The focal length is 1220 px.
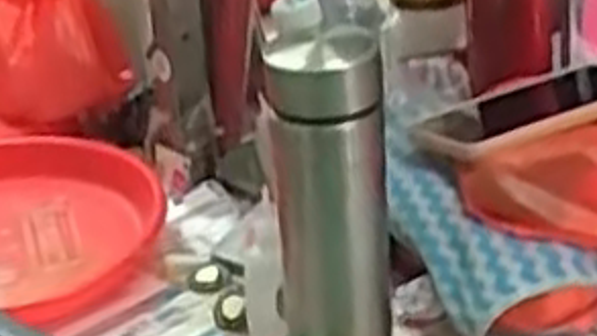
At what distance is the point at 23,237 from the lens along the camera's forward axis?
36.47 inches

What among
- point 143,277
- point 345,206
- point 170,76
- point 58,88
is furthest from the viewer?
point 58,88

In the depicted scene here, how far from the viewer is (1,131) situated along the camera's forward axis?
1.033 metres

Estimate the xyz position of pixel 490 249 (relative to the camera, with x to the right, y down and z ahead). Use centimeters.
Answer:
(11.5, 4.9, 73.2)

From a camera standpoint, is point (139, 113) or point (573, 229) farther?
point (139, 113)

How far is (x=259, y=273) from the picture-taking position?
2.579 ft

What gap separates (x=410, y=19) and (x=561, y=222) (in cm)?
30.6

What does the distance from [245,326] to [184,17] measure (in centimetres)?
24.8

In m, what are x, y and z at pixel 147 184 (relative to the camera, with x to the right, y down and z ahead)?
(-0.116, 0.013, 0.946)

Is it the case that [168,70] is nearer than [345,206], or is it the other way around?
[345,206]

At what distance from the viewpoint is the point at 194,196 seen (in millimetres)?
971

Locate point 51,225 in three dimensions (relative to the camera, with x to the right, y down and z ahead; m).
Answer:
(-0.184, 0.043, 0.917)

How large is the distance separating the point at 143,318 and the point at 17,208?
22.0 cm

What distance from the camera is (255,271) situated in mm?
786

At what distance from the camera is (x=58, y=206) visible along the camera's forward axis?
95.4 centimetres

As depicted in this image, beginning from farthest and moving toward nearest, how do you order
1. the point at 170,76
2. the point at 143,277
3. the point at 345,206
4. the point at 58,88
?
the point at 58,88
the point at 170,76
the point at 143,277
the point at 345,206

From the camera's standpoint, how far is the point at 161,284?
0.863 m

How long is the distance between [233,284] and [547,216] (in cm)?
22.9

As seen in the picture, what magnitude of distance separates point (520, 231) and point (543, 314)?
0.171ft

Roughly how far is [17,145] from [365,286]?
39.8 cm

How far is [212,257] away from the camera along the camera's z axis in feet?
2.887

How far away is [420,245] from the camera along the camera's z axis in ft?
2.517

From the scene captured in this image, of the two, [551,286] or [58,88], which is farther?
[58,88]
